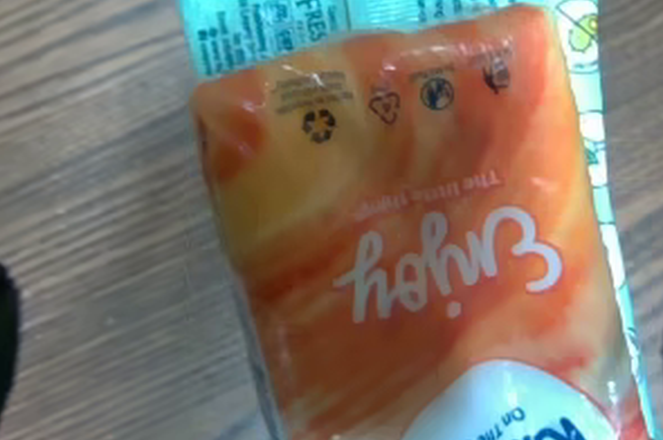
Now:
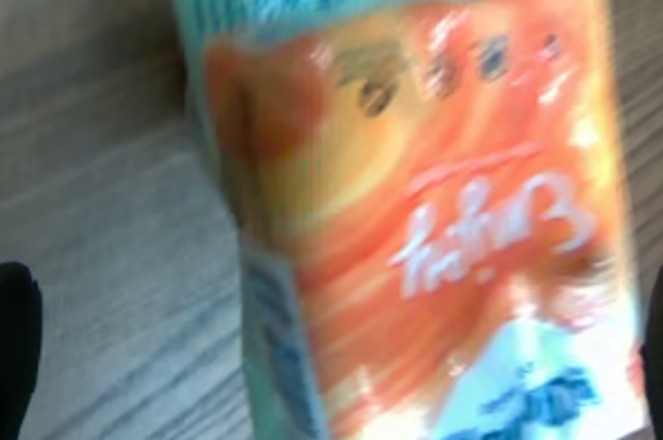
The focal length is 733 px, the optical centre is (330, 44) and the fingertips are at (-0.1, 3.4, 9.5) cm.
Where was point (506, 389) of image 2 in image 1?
[485, 433]
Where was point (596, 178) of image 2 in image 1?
[566, 214]
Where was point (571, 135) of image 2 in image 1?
[533, 168]
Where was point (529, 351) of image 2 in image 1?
[510, 396]
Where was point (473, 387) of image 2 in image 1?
[442, 425]
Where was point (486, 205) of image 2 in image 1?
[447, 238]
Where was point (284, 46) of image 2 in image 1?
[230, 76]
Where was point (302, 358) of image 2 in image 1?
[264, 375]
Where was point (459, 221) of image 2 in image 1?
[416, 251]
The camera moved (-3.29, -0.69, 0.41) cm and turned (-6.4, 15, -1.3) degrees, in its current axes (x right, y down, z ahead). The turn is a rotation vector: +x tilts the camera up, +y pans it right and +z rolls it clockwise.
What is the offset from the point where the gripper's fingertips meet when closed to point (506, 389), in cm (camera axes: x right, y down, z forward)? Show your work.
Match in image 1: (485, 433)
Lens distortion: small
Without the rotation = (485, 433) rotated by (6.4, -15, 1.3) degrees = (280, 328)
Parallax in x = 280 - 506 = -226 px
Pixels from centre = 280 - 330 = -50 px
Depth = (focal length · move right - pixels from centre · move ahead) / parallax = (733 · (-3.29) - (-50) · 0.41) / (-226) = (-2411.57 - (-20.5)) / (-226) = -2391.07 / (-226) = 10.6 cm
Right of the camera = (x - centre x) · depth / focal length = (506 - 330) · 10.6 / 733 = 2.5 cm
Down from the camera = (y - centre y) · depth / focal length = (389 - 44) · 10.6 / 733 = 5.0 cm
Offset = (right, down, depth) - fingertips = (2.5, 5.0, 10.6) - (-0.1, 3.4, 9.5) = (2.6, 1.6, 1.1) cm
Is that point where the fingertips would close? no
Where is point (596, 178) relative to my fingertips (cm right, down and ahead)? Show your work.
Match in image 1: (566, 214)
Lens distortion: small
Without the rotation = (566, 214) rotated by (6.4, -15, 1.3) degrees = (361, 126)
Parallax in x = 361 - 596 = -235 px
Pixels from centre = 361 - 330 = 31 px
Depth = (focal length · move right - pixels from centre · move ahead) / parallax = (733 · (-3.29) - 31 · 0.41) / (-235) = (-2411.57 - 12.71) / (-235) = -2424.28 / (-235) = 10.3 cm
Right of the camera = (x - centre x) · depth / focal length = (596 - 330) · 10.3 / 733 = 3.7 cm
Down from the camera = (y - centre y) · depth / focal length = (178 - 44) · 10.3 / 733 = 1.9 cm
Offset = (right, down, depth) - fingertips = (3.7, 1.9, 10.3) - (-0.1, 3.4, 9.5) = (3.8, -1.5, 0.8) cm
Is that point where the fingertips would close? maybe
